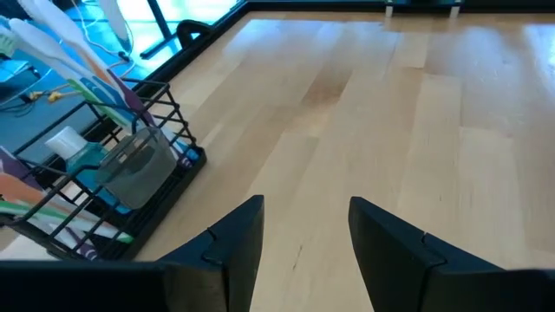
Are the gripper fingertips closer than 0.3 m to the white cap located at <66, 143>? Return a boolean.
True
